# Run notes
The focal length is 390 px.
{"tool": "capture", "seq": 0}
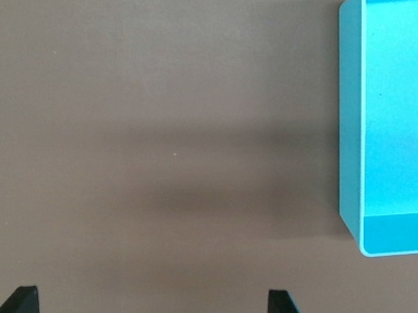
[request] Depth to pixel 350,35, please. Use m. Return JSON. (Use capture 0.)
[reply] {"estimate_m": 0.482}
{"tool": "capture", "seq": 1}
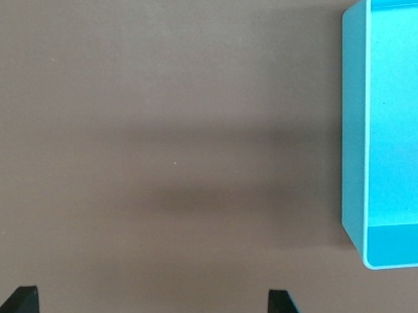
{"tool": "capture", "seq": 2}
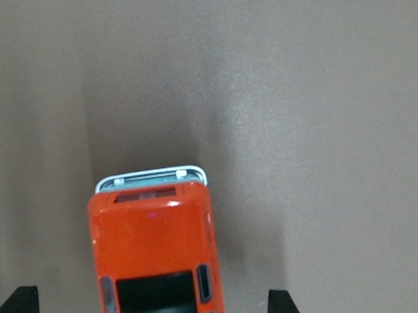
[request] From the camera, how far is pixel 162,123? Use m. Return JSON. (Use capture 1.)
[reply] {"estimate_m": 0.536}
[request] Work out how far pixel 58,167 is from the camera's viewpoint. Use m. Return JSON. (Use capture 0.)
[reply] {"estimate_m": 0.557}
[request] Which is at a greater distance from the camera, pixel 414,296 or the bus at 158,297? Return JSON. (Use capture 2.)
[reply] {"estimate": "pixel 414,296"}
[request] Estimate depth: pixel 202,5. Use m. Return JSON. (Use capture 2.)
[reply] {"estimate_m": 0.183}
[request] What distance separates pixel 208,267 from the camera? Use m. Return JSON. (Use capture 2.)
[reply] {"estimate_m": 0.137}
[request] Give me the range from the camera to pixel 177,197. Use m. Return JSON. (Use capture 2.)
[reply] {"estimate_m": 0.136}
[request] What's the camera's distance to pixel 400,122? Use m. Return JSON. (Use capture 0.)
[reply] {"estimate_m": 0.555}
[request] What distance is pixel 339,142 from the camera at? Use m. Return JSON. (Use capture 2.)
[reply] {"estimate_m": 0.193}
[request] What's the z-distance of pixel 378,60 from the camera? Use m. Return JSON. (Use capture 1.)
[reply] {"estimate_m": 0.526}
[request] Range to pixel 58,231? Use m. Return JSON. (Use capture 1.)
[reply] {"estimate_m": 0.564}
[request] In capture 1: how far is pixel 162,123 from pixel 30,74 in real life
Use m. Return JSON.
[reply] {"estimate_m": 0.193}
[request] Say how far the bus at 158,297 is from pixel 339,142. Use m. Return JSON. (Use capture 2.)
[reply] {"estimate_m": 0.114}
